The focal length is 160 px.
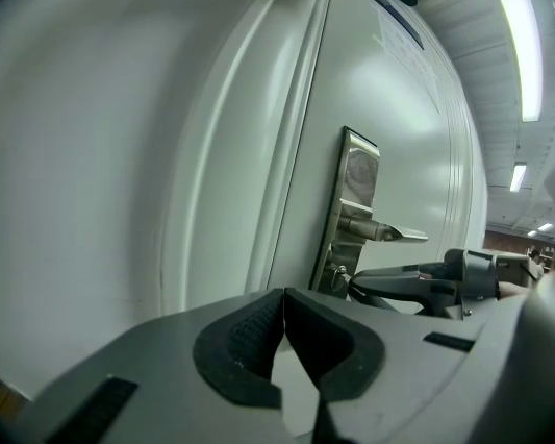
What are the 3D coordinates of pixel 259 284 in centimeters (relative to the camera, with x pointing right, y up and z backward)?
(-2.0, -7.1, -17.2)

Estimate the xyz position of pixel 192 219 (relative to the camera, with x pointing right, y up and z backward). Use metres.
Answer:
(-0.069, 0.002, -0.118)

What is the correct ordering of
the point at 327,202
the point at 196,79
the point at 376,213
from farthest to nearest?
the point at 376,213
the point at 327,202
the point at 196,79

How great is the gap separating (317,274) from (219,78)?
23.4 cm

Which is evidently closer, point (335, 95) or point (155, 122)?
point (155, 122)

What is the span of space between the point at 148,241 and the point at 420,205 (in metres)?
0.47

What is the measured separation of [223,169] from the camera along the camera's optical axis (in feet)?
0.41

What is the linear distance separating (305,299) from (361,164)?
0.19 metres

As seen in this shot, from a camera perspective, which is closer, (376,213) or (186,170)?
(186,170)

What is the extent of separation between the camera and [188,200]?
0.11 m

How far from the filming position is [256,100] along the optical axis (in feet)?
0.41

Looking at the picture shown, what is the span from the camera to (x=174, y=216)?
0.11 metres

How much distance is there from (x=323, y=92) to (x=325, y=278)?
24.6 cm

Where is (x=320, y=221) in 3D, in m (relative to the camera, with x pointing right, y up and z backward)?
(0.053, 0.000, -0.189)

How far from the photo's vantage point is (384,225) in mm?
155

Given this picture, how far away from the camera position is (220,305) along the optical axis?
0.253ft

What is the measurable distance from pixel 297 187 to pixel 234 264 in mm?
106

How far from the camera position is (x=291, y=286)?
190 mm

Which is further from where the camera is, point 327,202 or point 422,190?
point 422,190

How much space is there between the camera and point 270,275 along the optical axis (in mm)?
179

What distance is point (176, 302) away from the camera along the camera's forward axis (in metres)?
0.12

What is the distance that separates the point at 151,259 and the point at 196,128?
0.383ft

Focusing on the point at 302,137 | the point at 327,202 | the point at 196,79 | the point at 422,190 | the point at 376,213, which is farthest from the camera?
the point at 422,190
